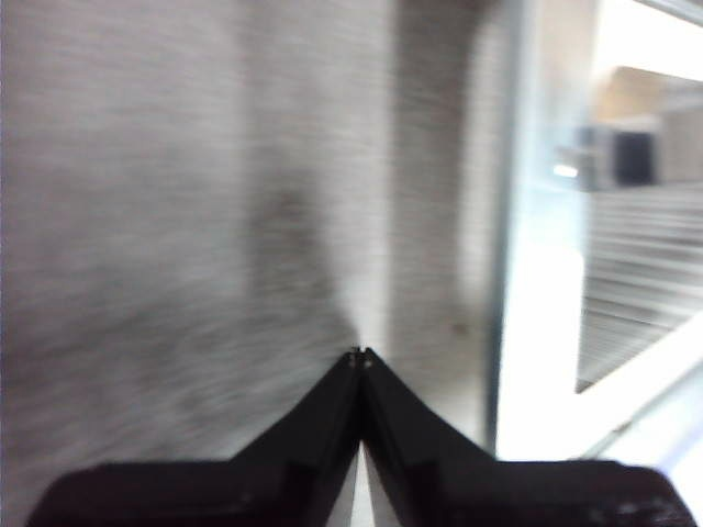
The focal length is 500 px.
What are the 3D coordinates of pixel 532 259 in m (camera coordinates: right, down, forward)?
(0.056, -0.001, 0.164)

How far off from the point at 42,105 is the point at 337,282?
0.073 meters

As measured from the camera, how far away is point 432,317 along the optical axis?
0.505 feet

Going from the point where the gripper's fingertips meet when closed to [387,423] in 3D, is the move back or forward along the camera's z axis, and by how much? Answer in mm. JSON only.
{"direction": "back", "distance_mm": 33}

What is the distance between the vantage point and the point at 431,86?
0.454 ft

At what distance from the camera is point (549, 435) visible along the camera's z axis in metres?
0.183

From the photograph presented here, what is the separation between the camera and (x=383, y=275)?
0.139m

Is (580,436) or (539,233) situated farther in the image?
(580,436)

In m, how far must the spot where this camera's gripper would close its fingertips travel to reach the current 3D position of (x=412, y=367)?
0.032

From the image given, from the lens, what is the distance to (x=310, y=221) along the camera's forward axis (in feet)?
0.398

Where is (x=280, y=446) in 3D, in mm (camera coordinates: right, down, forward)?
(-13, 30, 83)

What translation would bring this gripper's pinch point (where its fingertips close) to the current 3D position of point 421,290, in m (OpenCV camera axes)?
(0.017, -0.022, 0.026)

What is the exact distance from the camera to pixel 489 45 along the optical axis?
0.150 metres

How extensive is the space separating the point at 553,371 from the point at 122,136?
0.512ft

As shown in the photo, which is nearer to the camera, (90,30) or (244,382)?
(90,30)

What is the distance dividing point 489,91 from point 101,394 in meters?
0.132

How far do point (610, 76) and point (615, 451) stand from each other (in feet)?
0.494

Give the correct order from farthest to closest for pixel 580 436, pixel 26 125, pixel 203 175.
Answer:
pixel 580 436
pixel 203 175
pixel 26 125

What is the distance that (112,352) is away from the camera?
0.098m

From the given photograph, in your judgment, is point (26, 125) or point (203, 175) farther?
point (203, 175)

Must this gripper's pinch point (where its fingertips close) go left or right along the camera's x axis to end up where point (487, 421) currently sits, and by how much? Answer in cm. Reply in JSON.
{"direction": "right", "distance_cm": 4.2}

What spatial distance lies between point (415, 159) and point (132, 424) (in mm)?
95

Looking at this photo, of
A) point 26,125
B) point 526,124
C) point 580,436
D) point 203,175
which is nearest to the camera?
point 26,125

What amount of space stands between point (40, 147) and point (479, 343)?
136 millimetres

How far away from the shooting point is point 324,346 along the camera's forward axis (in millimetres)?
130

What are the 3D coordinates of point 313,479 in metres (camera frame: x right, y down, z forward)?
(-0.006, 0.030, 0.070)

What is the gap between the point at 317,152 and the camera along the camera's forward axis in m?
0.119
